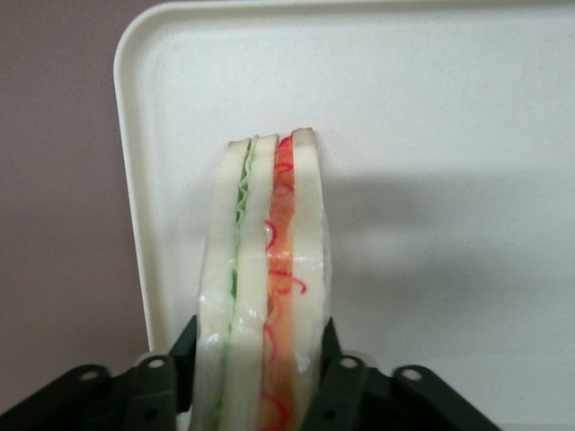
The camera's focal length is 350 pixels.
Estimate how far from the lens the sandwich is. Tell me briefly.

That's 13.3 cm.

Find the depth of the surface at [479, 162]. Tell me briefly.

18.8 cm, roughly.

